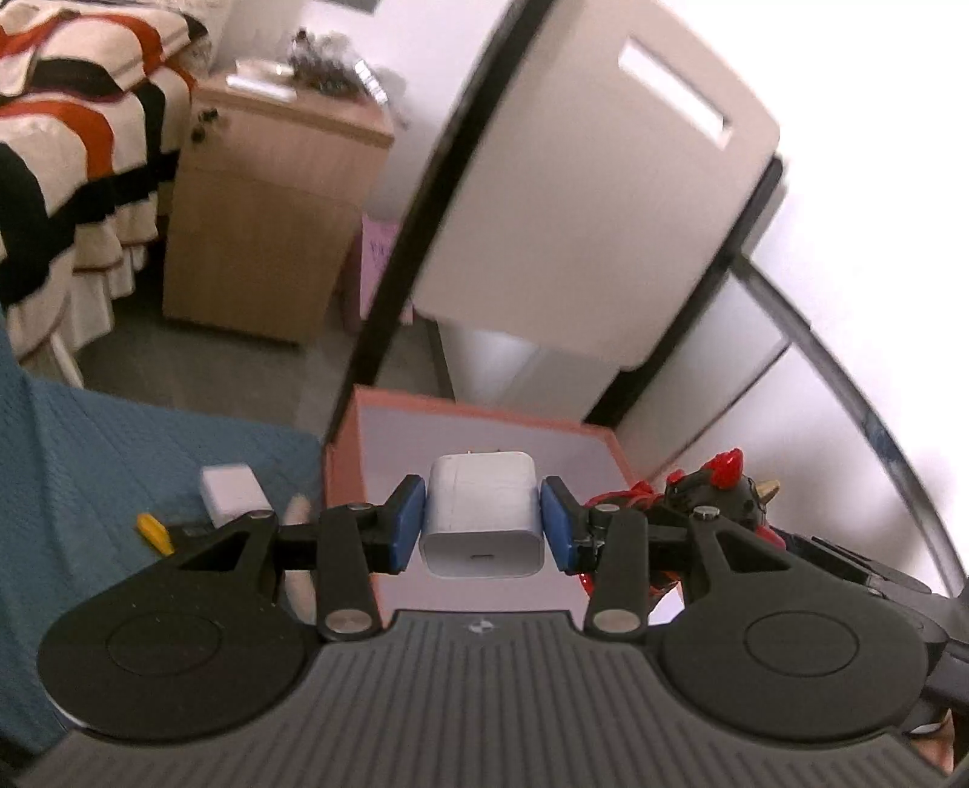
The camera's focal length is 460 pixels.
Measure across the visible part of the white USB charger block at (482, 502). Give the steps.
True size: about 4.2 cm
Edges: (482, 452), (482, 579)
Size in the image = 579 - 452 = 127 px
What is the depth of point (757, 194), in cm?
39.4
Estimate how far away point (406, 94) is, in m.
1.046
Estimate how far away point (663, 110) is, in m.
0.318
